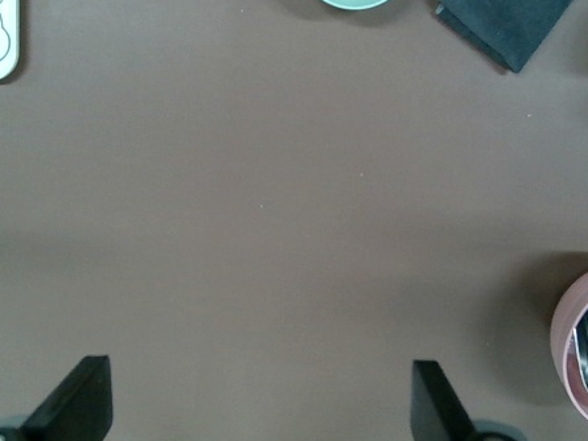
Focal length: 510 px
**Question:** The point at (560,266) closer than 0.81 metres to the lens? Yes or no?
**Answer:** Yes.

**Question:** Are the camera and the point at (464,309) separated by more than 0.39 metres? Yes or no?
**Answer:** Yes.

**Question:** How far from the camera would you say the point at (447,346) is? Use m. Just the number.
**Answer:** 0.615

